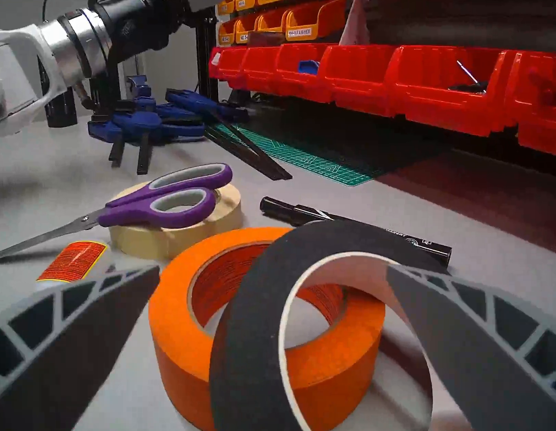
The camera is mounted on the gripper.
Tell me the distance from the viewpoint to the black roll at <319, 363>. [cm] 12.6 cm or so.
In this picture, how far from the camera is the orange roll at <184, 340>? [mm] It's 135 mm away.
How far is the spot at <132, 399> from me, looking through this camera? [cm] About 14.8 cm from the camera.
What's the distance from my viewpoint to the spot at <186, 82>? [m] Close to 1.825 m.
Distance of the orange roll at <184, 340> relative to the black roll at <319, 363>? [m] About 0.055 m, straight-line.
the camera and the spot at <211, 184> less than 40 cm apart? yes
